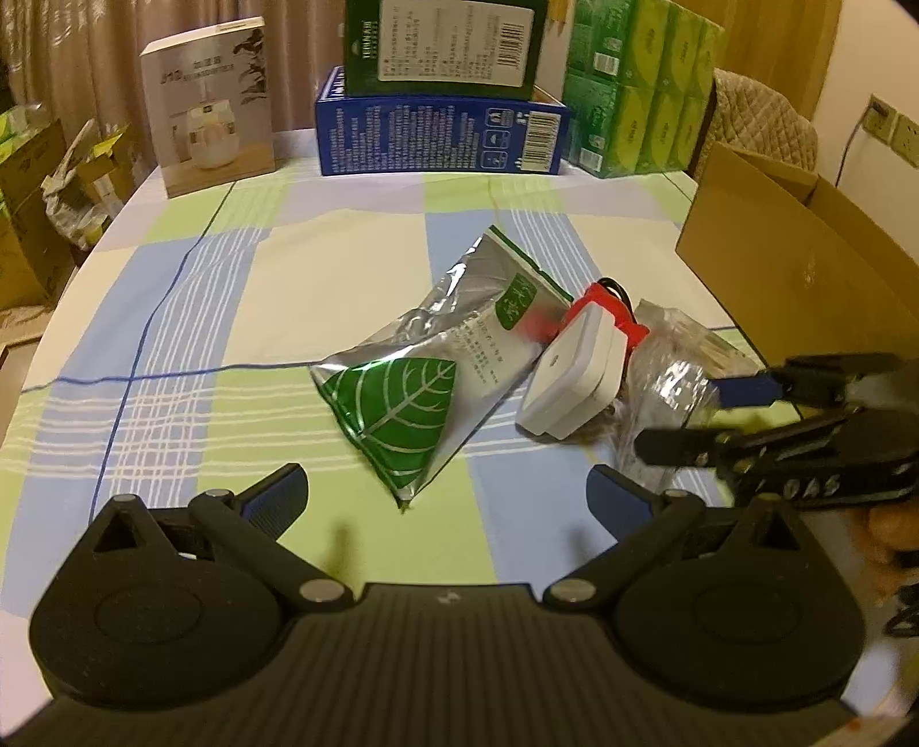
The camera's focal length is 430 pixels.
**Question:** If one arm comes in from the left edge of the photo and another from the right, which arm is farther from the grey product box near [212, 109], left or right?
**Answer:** right

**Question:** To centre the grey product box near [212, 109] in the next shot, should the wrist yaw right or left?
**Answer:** left

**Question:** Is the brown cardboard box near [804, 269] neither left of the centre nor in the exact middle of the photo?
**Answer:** yes

